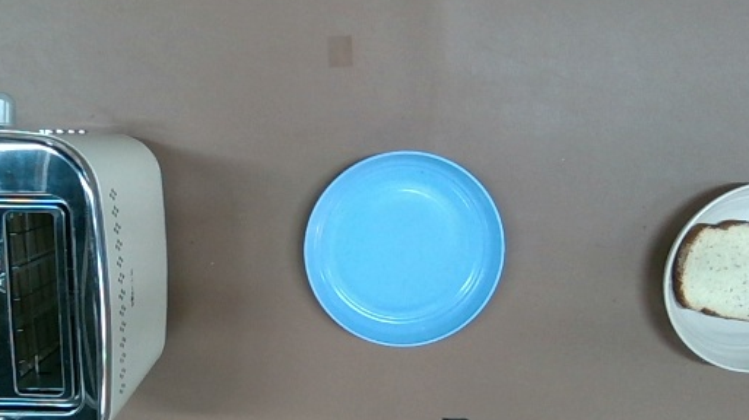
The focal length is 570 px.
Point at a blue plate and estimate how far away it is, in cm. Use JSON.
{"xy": [403, 236], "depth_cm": 57.6}
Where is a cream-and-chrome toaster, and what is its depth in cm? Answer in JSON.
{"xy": [63, 203], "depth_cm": 39.6}
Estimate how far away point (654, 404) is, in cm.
60.7
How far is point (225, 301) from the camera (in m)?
0.59
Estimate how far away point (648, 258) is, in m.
0.58
